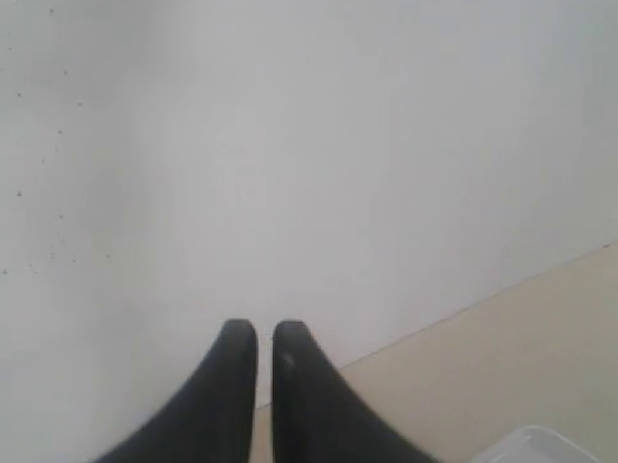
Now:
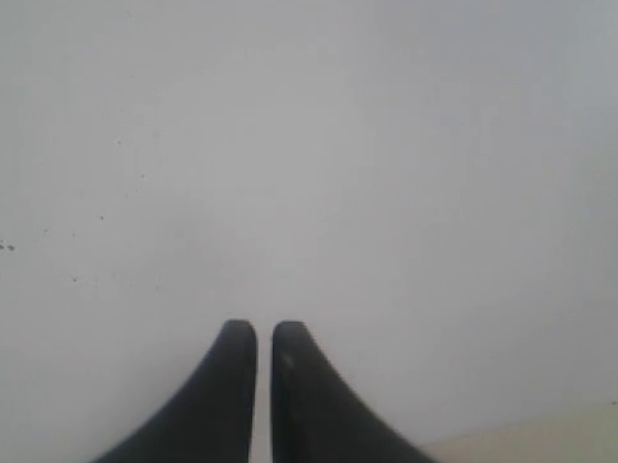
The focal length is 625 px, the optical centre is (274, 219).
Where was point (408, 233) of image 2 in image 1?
[393, 145]
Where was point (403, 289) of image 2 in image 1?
[390, 206]
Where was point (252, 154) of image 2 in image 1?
[195, 92]
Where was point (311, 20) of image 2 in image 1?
out of view
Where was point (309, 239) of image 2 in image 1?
[278, 177]
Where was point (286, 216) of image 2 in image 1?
[247, 158]
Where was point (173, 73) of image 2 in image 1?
[68, 6]
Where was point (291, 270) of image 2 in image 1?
[261, 215]
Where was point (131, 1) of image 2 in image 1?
out of view
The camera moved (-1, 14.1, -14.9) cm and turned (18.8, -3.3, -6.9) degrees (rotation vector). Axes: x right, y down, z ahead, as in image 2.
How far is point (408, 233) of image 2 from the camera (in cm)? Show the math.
Match in image 1: (393, 145)
Lens distortion: small
With the camera's turn undone = (393, 145) rotated by (-18.8, 3.3, 6.9) degrees = (429, 370)
Parallax in y = 370 - 233 = 137 px
Pixels from centre = 370 - 219 = 151 px
Depth = (focal length * move down - pixels from centre * move ahead) / parallax = (625 * 14.1 - 151 * (-14.9)) / 137 = (8812.5 - (-2249.9)) / 137 = 11062.4 / 137 = 80.7 cm
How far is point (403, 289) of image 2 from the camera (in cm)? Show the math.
Match in image 1: (390, 206)
Lens distortion: small
With the camera's turn undone = (390, 206) rotated by (-18.8, 3.3, 6.9) degrees = (423, 436)
Parallax in y = 436 - 289 = 147 px
Pixels from centre = 436 - 219 = 217 px
Depth = (focal length * move down - pixels from centre * move ahead) / parallax = (625 * 14.1 - 217 * (-14.9)) / 147 = (8812.5 - (-3233.3)) / 147 = 12045.8 / 147 = 81.9 cm
